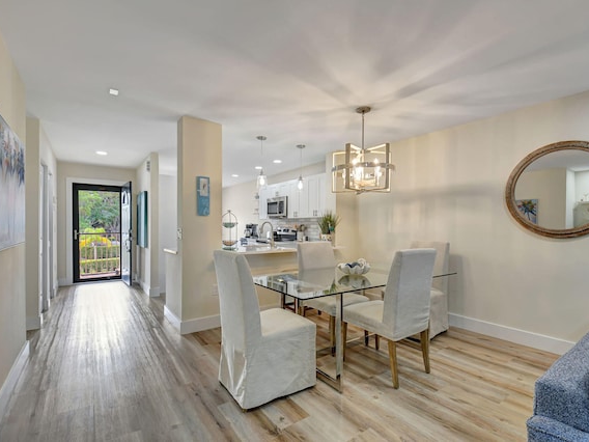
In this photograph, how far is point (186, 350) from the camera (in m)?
3.07

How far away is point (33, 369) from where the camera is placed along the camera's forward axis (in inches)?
105

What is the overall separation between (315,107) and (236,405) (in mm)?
2717

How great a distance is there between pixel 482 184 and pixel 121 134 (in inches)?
181

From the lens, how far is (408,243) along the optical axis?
4.22 m

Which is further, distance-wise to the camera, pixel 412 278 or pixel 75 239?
pixel 75 239

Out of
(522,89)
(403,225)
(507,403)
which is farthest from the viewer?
(403,225)

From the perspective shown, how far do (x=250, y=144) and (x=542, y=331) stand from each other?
421 cm

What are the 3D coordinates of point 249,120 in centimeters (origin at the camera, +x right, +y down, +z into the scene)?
(-52, -117, 357)

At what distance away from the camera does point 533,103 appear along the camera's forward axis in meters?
2.99

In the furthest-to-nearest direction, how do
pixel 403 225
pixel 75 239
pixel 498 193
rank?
1. pixel 75 239
2. pixel 403 225
3. pixel 498 193

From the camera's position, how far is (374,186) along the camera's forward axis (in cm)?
294

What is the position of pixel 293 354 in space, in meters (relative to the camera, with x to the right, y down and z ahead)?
(0.00, 0.98, 2.24)

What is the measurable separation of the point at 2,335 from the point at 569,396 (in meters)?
3.12

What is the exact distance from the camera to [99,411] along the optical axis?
82.2 inches

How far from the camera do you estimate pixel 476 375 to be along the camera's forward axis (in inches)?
99.2

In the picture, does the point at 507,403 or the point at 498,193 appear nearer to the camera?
the point at 507,403

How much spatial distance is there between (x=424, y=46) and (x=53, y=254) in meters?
6.02

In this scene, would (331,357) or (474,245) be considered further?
(474,245)

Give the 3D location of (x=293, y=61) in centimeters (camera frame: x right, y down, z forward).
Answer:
(0, -118, 227)

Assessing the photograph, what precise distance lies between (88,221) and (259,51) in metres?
6.08

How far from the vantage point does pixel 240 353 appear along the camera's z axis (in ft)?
6.99

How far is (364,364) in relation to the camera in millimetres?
2733
